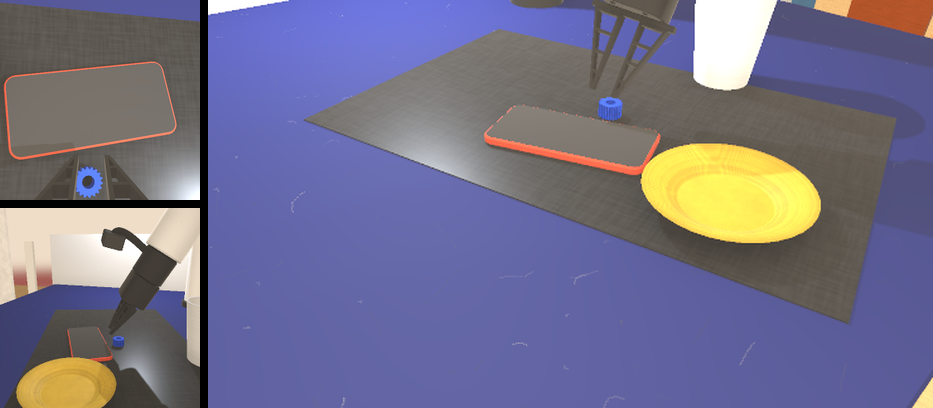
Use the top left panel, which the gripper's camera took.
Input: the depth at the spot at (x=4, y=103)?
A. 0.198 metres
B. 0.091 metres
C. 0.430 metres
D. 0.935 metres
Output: A
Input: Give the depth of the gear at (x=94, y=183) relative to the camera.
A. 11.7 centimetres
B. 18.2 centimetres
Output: B
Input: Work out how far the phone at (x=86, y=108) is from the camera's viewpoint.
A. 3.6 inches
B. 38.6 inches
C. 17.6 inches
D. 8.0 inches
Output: D
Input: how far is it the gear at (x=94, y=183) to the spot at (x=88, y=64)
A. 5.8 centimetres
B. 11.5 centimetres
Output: B
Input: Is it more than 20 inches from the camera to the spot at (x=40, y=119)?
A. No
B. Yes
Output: A
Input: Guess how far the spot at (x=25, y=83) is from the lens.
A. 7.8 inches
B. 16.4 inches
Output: A
